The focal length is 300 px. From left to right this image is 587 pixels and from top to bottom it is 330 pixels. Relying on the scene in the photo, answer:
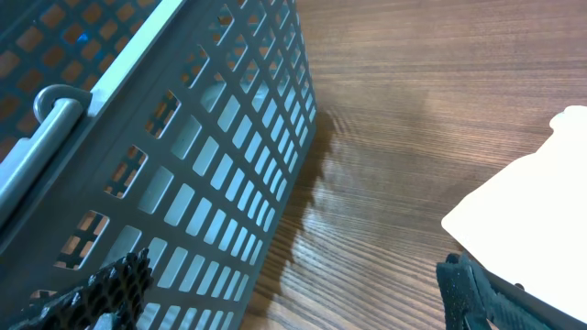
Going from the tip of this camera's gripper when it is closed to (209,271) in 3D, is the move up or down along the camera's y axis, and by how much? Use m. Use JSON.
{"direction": "down", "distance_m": 0.050}

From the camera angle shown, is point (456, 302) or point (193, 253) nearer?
point (456, 302)

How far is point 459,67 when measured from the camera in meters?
0.398

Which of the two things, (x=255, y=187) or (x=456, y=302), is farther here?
(x=255, y=187)

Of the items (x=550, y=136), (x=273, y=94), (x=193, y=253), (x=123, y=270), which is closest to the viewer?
(x=123, y=270)

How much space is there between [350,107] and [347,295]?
249 mm

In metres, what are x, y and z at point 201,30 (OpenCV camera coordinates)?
(-0.053, -0.078, 0.170)

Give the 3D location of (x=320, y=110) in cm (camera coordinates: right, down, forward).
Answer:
(3.9, -8.3, 44.3)

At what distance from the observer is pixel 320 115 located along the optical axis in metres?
0.438

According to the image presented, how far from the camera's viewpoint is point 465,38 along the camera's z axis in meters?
0.418

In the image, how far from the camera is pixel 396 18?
1.594 ft

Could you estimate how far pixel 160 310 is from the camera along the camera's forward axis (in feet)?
0.626

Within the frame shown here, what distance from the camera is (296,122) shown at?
13.09 inches

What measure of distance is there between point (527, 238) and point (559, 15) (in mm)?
324

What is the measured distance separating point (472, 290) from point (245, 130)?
196 mm

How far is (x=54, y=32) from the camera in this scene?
0.329 m

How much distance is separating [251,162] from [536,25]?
0.423m

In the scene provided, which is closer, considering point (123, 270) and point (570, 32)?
point (123, 270)

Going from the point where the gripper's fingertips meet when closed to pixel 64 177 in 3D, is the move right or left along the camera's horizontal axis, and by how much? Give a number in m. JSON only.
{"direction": "left", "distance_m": 0.089}

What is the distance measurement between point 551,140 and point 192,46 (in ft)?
1.123

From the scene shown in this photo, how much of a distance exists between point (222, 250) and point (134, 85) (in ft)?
0.510

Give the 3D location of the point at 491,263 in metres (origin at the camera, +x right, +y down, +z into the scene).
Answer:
(0.174, 0.086, 0.260)

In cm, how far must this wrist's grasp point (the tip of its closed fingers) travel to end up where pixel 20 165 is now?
9.7

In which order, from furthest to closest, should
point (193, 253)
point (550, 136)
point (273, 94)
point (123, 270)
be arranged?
point (550, 136)
point (273, 94)
point (193, 253)
point (123, 270)

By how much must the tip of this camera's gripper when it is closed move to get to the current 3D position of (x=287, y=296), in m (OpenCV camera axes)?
(-0.006, 0.110, 0.231)

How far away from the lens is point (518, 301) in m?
0.065

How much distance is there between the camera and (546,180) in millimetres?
273
